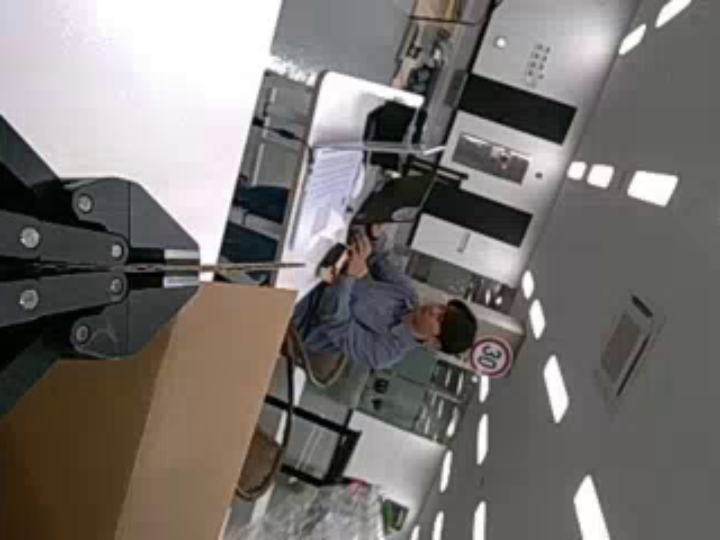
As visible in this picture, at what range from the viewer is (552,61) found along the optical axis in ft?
24.108

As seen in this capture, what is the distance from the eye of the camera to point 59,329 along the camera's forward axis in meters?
0.135

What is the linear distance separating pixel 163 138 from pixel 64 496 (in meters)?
0.273

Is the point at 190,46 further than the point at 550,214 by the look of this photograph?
No

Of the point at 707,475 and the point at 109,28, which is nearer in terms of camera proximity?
the point at 109,28

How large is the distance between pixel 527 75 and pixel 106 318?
8.425 meters

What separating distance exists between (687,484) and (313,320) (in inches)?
92.38

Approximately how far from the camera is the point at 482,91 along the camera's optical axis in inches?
303.51

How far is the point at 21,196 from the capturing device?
0.133 meters

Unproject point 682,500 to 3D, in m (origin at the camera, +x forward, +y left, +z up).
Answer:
(2.608, -1.824, -1.307)

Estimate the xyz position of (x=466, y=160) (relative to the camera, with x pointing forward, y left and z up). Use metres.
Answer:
(8.043, -1.800, 1.830)

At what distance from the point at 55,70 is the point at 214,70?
168 mm

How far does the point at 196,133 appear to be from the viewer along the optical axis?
46.0 centimetres

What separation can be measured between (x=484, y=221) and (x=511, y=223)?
1.518ft

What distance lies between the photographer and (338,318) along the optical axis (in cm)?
194.2

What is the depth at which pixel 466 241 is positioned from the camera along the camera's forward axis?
8.453 metres

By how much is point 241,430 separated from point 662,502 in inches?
131.57

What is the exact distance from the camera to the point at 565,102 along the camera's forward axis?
7.519 m

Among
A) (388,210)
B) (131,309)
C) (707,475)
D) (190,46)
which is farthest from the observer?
(707,475)

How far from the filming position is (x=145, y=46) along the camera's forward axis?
362 millimetres

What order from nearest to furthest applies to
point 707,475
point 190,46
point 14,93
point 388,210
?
1. point 14,93
2. point 190,46
3. point 388,210
4. point 707,475

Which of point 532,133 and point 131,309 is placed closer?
point 131,309

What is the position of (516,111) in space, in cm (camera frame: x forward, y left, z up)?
(771.5, -254.5, 258.0)
